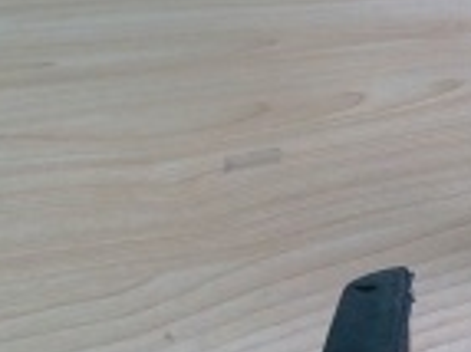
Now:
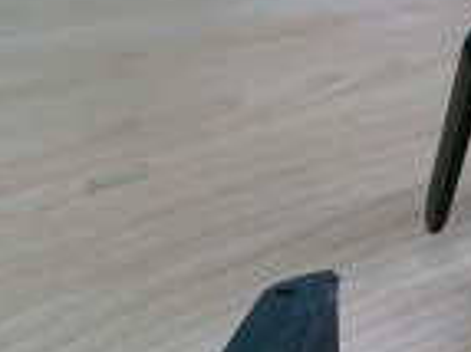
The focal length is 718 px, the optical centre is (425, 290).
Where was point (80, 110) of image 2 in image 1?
[218, 90]
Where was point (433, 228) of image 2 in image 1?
out of view
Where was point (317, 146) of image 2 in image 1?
[437, 149]
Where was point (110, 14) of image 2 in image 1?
[247, 0]
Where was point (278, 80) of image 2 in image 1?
[401, 80]
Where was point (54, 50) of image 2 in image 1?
[196, 30]
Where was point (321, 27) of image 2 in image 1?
[444, 32]
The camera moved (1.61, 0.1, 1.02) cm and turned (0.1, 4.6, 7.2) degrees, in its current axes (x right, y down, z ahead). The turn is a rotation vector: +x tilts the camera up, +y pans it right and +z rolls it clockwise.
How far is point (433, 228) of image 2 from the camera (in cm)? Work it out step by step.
Match in image 1: out of view, so can't triangulate
Depth by eye ≈ 20.2 cm
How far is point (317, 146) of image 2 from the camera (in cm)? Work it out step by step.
Match in image 1: (437, 149)
Lens distortion: small
Corrected for the turn = (437, 149) rotated by (-0.1, -4.6, -7.2) degrees = (362, 153)
Parallax in x = 362 − 317 = 45 px
Pixels from centre = 362 − 425 = -63 px
Depth = (focal length × move right − pixels from centre × move ahead) ÷ parallax = (718 × 1.61 − (-63) × 1.02) ÷ 45 = (1155.98 − (-64.26)) ÷ 45 = 1220.24 ÷ 45 = 27.1 cm
